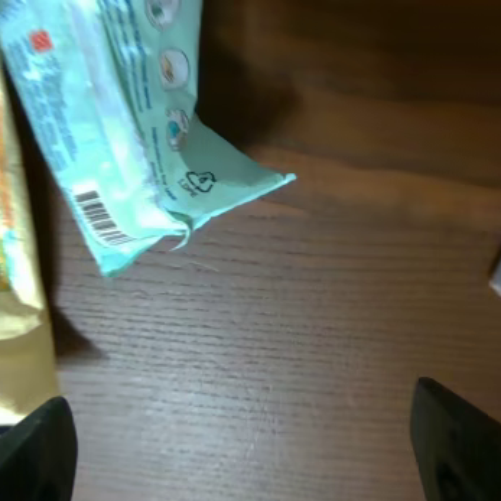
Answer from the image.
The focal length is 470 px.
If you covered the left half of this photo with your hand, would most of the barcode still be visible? No
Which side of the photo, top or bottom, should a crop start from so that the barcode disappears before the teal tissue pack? Bottom
